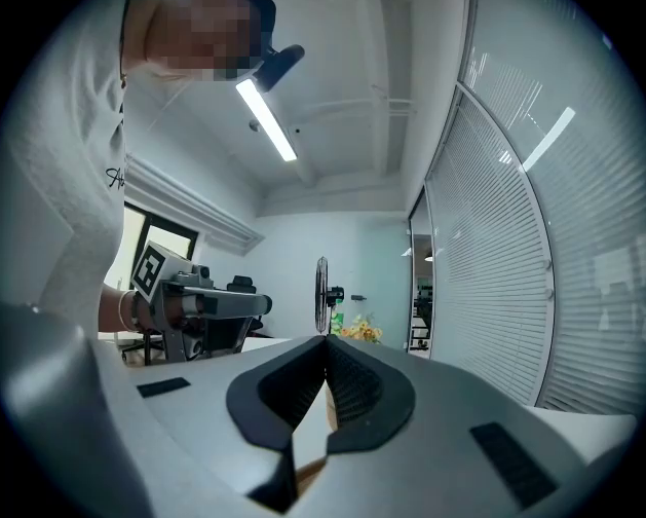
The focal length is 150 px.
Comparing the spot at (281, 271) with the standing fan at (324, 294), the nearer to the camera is the standing fan at (324, 294).
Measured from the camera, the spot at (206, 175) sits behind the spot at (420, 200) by 0.3 meters.
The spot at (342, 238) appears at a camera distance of 2.6 meters.
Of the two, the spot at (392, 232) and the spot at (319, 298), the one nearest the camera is the spot at (319, 298).
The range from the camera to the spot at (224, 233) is 2.7 meters.
